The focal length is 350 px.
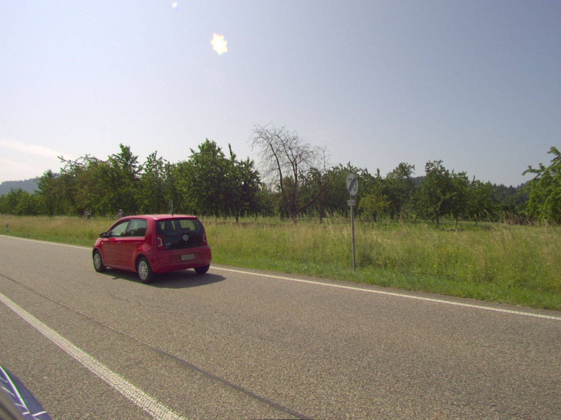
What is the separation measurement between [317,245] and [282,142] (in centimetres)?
2271

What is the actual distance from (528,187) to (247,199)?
1059 inches

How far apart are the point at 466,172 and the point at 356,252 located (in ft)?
131

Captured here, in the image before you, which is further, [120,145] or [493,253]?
[120,145]

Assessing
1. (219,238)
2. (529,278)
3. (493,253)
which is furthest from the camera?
(493,253)

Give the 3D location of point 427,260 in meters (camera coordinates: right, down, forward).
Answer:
(3.81, 1.27, 8.96)

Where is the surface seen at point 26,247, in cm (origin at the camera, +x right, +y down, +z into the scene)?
(-1241, 178, 1740)

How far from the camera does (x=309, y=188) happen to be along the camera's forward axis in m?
43.9

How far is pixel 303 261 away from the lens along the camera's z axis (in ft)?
35.9

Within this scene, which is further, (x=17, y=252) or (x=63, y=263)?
(x=17, y=252)

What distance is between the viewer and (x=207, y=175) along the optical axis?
32422 mm

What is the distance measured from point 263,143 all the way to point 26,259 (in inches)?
986

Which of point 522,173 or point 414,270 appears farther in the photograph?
point 522,173

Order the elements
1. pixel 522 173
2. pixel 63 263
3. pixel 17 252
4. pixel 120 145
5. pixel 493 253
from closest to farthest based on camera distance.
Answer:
pixel 493 253
pixel 63 263
pixel 17 252
pixel 522 173
pixel 120 145

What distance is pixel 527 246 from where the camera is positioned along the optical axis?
27.8 feet

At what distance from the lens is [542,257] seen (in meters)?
7.64

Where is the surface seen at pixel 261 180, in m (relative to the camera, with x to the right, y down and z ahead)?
(-1.88, -2.86, 34.45)

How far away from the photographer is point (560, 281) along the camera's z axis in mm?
6805

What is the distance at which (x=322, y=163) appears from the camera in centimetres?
3597

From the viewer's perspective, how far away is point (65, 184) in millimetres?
50915

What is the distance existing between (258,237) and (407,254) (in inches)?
175

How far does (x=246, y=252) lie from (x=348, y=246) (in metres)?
4.66

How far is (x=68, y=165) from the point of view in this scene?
2120 inches
